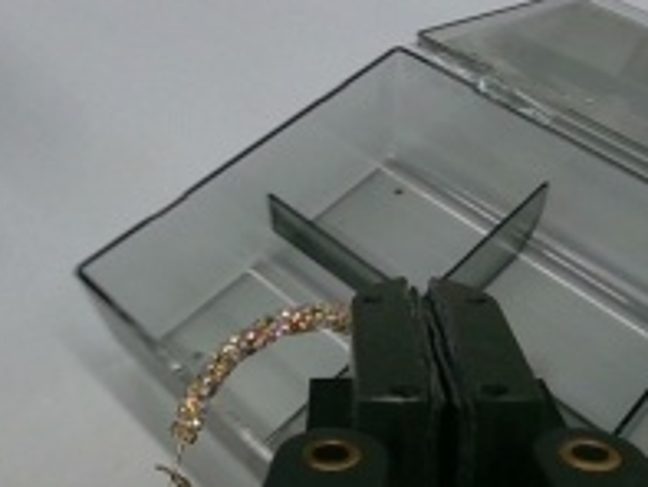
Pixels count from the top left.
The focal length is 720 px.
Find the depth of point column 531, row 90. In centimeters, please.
Approximately 21.1 cm.
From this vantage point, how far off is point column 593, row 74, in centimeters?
Approximately 27.9 cm.
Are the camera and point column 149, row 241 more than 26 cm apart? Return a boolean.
False
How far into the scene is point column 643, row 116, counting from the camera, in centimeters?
Approximately 26.1 cm.
